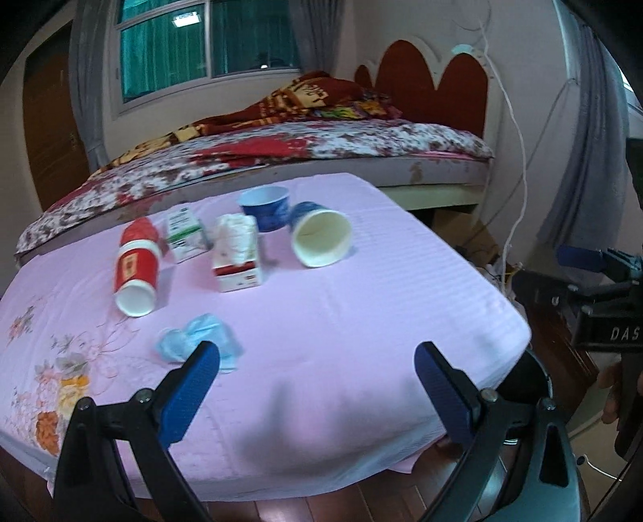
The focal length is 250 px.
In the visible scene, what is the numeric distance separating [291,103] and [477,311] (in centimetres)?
148.5

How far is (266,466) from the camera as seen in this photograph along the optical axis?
135mm

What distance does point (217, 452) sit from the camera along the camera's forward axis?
0.138 metres

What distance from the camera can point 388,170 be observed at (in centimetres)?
67.7

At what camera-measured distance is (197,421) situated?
6.15 inches

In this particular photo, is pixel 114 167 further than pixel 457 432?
Yes

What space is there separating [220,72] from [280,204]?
193.9 centimetres

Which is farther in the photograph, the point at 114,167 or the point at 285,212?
the point at 114,167

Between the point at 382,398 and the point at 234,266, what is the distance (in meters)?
0.196

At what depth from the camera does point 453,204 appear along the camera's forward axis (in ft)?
2.835

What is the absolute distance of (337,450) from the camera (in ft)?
0.474

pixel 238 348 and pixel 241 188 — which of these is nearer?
pixel 238 348

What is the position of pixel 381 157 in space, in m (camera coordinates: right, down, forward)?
(0.198, -0.342, 0.646)

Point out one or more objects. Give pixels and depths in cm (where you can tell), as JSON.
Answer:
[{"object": "grey curtain", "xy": [583, 169]}, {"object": "blue bowl", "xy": [263, 207], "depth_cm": 34.2}, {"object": "blue cup", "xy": [319, 241], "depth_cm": 29.5}, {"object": "tissue box", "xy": [236, 257], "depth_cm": 24.5}, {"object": "pink-covered table", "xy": [362, 313], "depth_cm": 23.7}, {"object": "crumpled blue mask", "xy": [196, 339]}]

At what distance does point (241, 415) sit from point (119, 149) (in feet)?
7.432

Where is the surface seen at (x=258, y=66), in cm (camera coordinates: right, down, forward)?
(-45.7, -170.1, 144.6)

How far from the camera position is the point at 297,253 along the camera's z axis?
28.0cm

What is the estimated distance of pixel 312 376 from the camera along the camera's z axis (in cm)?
19.0
